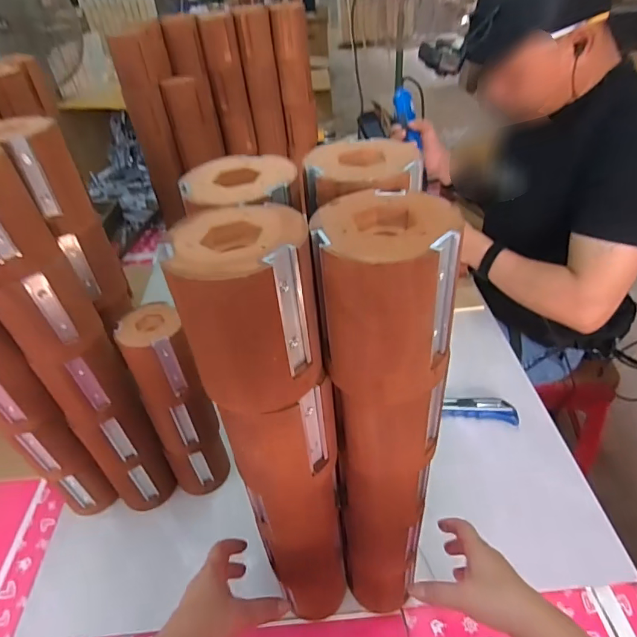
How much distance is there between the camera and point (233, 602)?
14.95 inches

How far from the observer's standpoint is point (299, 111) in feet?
3.606

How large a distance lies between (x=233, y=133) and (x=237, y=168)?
0.881 metres

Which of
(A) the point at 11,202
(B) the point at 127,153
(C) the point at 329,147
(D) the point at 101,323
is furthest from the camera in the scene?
(B) the point at 127,153

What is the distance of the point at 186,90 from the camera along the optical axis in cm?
97.8

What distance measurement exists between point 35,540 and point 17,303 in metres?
0.413

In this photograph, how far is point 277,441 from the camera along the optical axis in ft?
0.959

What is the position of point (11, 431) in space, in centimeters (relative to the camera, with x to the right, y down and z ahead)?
(-35.2, 12.9, 51.9)

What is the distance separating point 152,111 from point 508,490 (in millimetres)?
989

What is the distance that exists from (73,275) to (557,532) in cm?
67.4

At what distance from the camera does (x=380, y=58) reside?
2.269 meters

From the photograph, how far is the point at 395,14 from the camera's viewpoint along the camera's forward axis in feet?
6.968

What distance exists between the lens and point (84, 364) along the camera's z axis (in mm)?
485

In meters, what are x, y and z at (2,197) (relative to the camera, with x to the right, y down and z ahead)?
(-0.265, -0.101, 0.380)

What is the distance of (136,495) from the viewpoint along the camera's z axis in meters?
0.626

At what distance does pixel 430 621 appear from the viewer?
0.527 meters

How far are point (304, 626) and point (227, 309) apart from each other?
18.58 inches

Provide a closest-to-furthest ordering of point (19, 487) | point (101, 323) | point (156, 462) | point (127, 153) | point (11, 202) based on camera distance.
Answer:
point (11, 202) < point (101, 323) < point (156, 462) < point (19, 487) < point (127, 153)

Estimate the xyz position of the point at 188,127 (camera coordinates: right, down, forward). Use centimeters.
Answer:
(-29.4, -43.1, 102.3)

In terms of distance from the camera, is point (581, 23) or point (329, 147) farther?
point (581, 23)

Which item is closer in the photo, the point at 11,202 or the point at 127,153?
the point at 11,202

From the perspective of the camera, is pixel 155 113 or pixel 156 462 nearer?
pixel 156 462

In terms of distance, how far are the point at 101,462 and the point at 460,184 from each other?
0.876 metres
